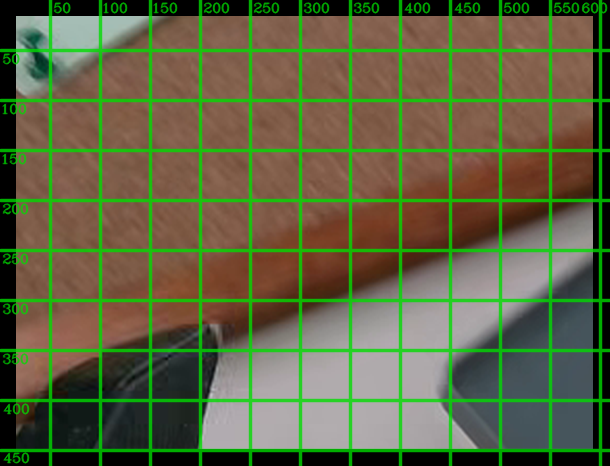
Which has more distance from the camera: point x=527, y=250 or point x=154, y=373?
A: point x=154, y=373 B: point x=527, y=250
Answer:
B: point x=527, y=250
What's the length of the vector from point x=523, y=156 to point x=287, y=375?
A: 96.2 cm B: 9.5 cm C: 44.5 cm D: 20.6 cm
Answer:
B: 9.5 cm
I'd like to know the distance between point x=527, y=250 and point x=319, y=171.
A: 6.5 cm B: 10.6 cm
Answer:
A: 6.5 cm
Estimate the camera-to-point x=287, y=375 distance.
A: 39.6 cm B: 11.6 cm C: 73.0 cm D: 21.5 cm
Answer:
D: 21.5 cm
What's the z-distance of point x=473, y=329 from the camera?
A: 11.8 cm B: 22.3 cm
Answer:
B: 22.3 cm
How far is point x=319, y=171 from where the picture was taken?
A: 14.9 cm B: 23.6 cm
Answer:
B: 23.6 cm
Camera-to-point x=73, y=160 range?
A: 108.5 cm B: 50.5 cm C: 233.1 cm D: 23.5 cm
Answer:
D: 23.5 cm
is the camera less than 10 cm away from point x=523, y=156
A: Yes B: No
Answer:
B: No
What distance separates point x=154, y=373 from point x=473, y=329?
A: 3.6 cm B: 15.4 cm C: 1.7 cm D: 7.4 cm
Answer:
B: 15.4 cm
